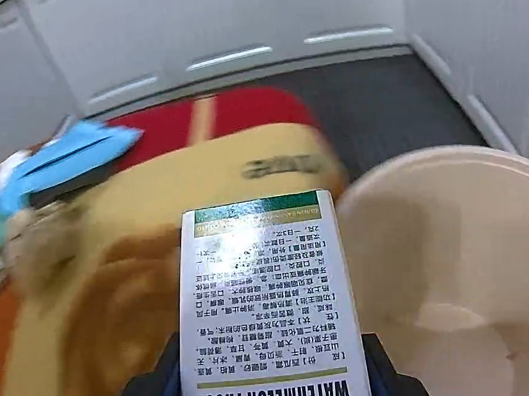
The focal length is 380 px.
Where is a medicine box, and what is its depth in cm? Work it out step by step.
Location: (277, 364)
Edge pixels: (179, 371), (365, 360)
Apparent size = √((365 - 179)² + (371 - 360)²) = 186 px
Physical size ≈ 4.8 cm
Distance from the camera = focal length · physical size / apparent size = 380 · 4.8 / 186 = 9.8 cm
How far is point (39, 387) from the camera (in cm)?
18.6
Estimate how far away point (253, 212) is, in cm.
11.9
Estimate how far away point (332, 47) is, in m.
1.30
